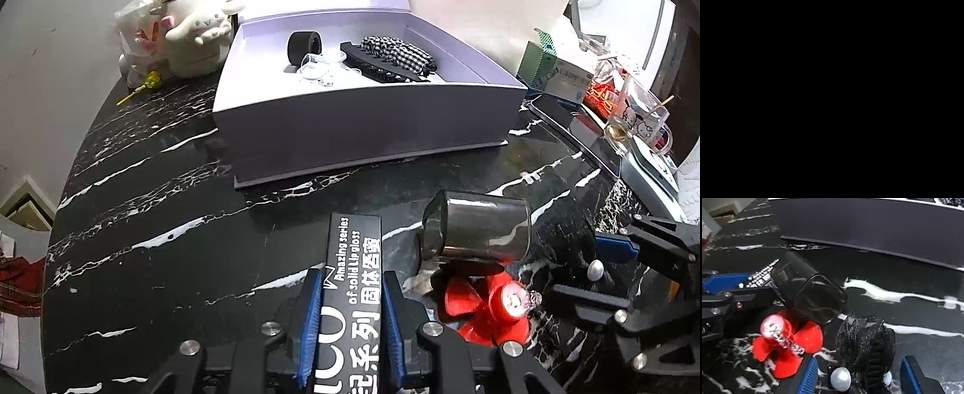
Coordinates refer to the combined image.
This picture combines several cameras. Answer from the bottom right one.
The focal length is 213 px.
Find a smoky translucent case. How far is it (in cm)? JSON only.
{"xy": [815, 298], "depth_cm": 13.4}
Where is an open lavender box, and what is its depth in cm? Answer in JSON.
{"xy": [874, 225], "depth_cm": 18.1}
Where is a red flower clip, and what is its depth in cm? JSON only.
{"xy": [784, 341], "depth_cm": 12.2}
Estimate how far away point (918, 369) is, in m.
0.10
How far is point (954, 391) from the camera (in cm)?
11.2
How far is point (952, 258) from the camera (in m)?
0.17
